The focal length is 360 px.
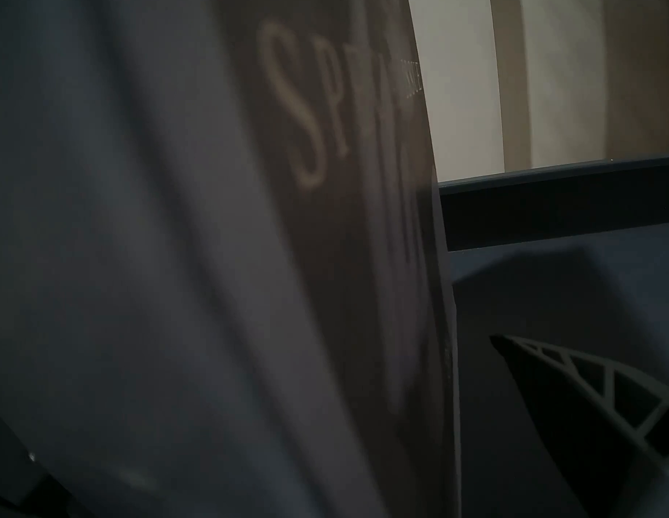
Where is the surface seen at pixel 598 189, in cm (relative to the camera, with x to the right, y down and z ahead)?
(18.4, -4.8, 21.6)

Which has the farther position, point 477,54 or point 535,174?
point 477,54

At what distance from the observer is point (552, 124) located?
120.6 cm

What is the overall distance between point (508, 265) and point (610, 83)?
4.651 feet

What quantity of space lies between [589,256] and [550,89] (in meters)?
1.291

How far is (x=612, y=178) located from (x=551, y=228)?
0.055 m

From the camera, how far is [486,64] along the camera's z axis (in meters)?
1.006

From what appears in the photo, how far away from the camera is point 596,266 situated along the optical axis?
20.4cm

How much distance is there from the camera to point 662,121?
3.582 feet

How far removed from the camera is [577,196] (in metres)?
0.222

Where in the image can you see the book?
(123, 182)

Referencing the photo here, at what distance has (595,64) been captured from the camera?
1.071 meters

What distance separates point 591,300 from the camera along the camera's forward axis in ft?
0.605

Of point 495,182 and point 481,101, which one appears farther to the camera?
point 481,101

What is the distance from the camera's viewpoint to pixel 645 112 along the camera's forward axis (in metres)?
1.098

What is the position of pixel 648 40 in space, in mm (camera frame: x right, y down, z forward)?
(1157, -819, 977)

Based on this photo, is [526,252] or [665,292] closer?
[665,292]

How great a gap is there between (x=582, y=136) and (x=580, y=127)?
1.54 inches
